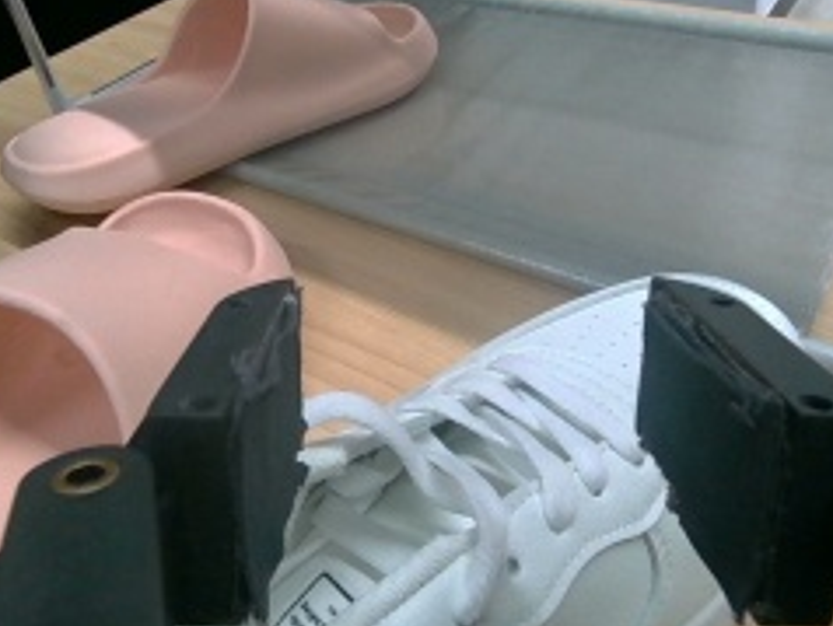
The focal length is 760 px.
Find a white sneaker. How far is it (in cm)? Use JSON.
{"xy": [495, 585], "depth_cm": 12.9}
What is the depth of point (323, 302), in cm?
33.1
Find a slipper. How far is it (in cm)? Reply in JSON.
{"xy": [288, 57], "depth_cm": 40.4}
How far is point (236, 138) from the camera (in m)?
0.403
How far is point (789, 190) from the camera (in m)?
0.344
